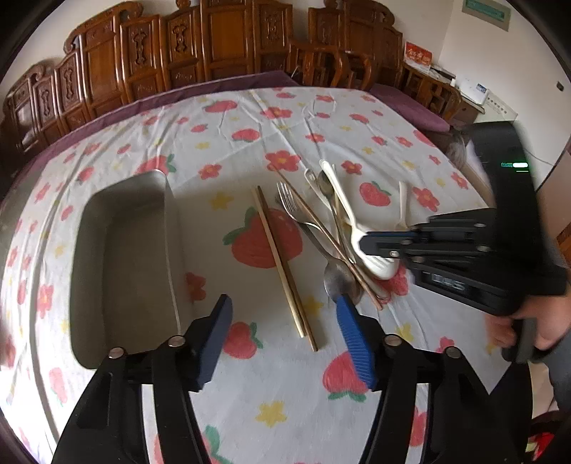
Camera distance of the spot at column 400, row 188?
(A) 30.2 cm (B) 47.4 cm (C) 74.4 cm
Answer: A
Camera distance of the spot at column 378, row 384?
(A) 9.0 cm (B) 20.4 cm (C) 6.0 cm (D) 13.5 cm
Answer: C
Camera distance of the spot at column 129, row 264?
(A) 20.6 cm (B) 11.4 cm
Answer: A
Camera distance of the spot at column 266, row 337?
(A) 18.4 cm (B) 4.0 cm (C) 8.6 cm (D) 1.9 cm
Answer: A
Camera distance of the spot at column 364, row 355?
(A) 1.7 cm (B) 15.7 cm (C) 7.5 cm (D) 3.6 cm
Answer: C
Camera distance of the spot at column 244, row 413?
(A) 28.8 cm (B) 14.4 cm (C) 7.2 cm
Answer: B
